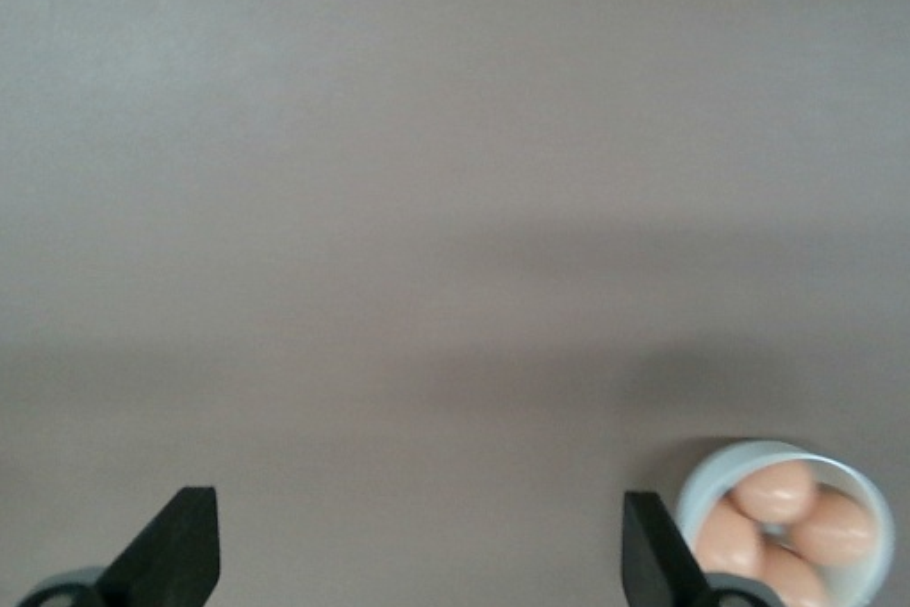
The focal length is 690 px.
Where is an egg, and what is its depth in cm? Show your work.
Location: (727, 547)
Edge pixels: (698, 532), (763, 542)
Size in pixels = sqrt((763 - 698)^2 + (542 - 532)^2) = 66 px
Physical size ≈ 3.8 cm
Depth = focal length * physical size / size in pixels = 690 * 3.8 / 66 = 39.7 cm
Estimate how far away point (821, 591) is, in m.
0.399
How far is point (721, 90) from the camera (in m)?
0.394
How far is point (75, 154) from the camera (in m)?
0.385
